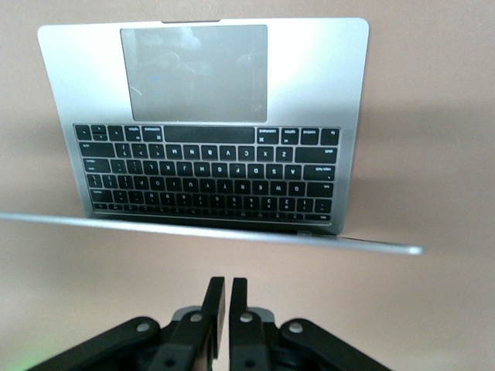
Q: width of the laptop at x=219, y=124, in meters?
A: 0.207 meters.
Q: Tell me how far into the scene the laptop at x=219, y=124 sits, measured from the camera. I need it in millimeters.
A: 295 millimeters.
